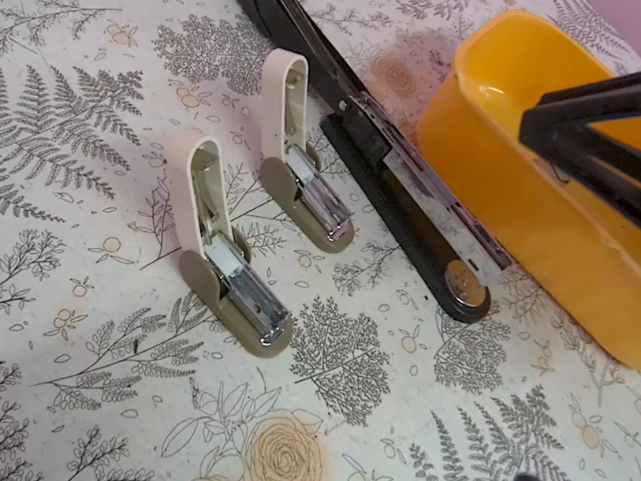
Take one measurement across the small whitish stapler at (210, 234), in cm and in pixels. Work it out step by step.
Physical size: about 10.6 cm
Endpoints: (171, 142), (261, 355)
Size in the image = sqrt((261 - 171)^2 + (355 - 142)^2) = 231 px
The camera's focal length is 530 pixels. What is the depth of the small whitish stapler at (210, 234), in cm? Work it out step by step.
Depth = focal length * physical size / size in the image = 530 * 10.6 / 231 = 24.3 cm
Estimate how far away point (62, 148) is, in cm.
28.5
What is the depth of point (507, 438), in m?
0.289
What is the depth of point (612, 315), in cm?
32.6
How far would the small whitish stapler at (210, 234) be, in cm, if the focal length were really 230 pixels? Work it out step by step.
Depth = focal length * physical size / size in the image = 230 * 10.6 / 231 = 10.6 cm
